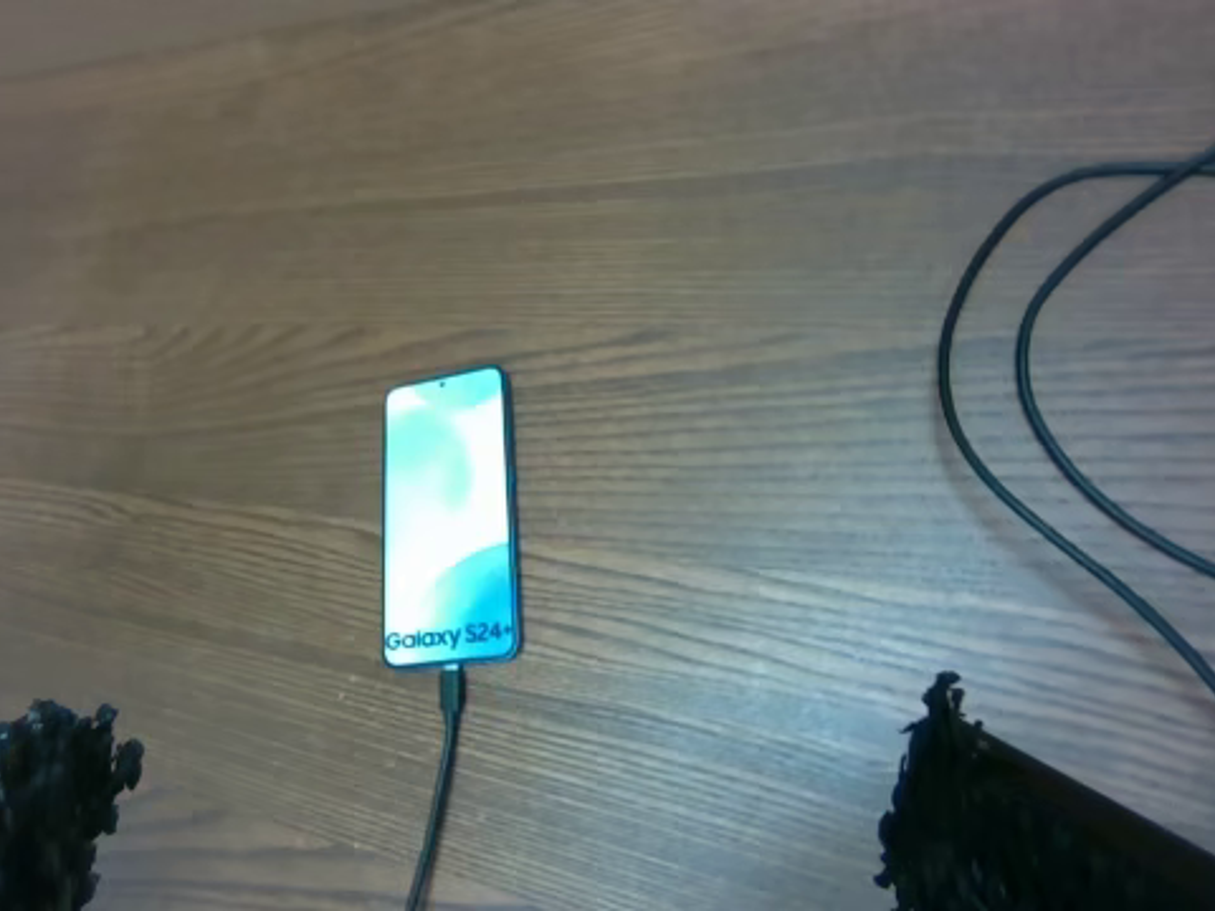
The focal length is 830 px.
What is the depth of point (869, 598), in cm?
35.5
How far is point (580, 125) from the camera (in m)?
0.50
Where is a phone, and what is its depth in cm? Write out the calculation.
Pixel: (451, 583)
Edge pixels: (451, 375), (451, 661)
Size in the image = 661 - 375 = 286 px
True size ≈ 15.5 cm
Depth = focal length * true size / size in the image = 830 * 15.5 / 286 = 45.0 cm
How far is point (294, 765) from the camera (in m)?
0.43
